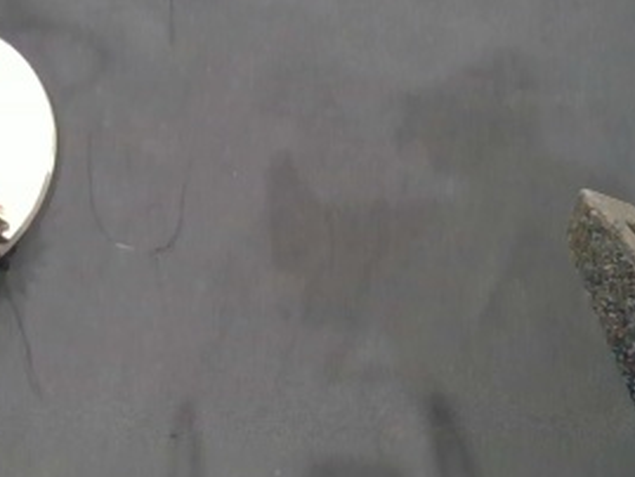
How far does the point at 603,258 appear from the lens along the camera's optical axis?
0.401 feet

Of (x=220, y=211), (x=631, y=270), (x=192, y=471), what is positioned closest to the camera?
(x=631, y=270)

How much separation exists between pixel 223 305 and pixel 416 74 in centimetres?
13.8

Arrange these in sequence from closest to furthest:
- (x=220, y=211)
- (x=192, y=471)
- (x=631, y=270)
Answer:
(x=631, y=270) → (x=192, y=471) → (x=220, y=211)

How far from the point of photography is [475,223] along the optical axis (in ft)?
1.131

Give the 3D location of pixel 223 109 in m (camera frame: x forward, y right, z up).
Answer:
(0.360, -0.045, 0.060)

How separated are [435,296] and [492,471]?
74 millimetres

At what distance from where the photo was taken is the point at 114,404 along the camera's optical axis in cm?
32.7

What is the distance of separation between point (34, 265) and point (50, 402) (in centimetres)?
6.4

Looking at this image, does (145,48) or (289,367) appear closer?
(289,367)

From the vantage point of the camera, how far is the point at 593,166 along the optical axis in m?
0.350

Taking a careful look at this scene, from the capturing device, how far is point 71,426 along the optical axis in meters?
0.325

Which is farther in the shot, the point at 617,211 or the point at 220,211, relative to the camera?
the point at 220,211

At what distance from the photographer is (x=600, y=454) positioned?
32.1 cm

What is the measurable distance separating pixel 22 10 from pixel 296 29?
0.141 metres

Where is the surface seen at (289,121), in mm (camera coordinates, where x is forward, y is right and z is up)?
(358, -14, 54)

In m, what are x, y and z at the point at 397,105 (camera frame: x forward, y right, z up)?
(0.358, 0.035, 0.060)

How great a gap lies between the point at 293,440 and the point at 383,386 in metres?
0.044

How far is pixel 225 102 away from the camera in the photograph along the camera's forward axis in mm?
361

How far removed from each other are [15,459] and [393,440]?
0.538 feet

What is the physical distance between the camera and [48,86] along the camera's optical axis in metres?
0.365

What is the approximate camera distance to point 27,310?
13.29 inches
